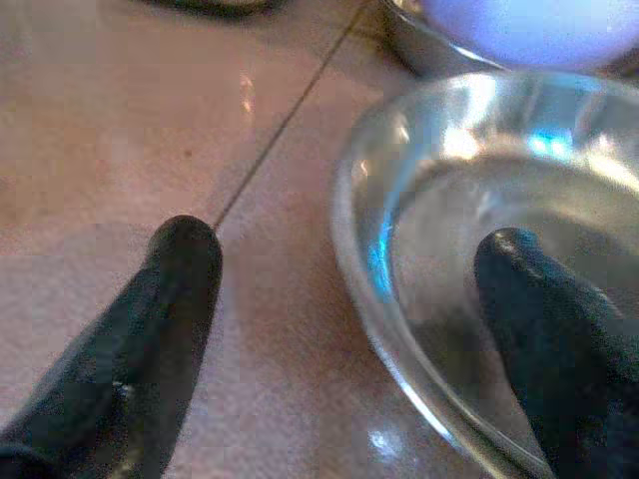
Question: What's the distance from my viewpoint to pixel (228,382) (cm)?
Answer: approx. 10.2 cm

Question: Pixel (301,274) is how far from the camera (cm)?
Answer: approx. 12.8 cm

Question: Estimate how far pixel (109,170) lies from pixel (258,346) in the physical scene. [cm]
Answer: approx. 8.9 cm

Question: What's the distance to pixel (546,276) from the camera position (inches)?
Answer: approx. 3.0 in

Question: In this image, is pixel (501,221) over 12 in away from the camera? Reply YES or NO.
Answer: NO

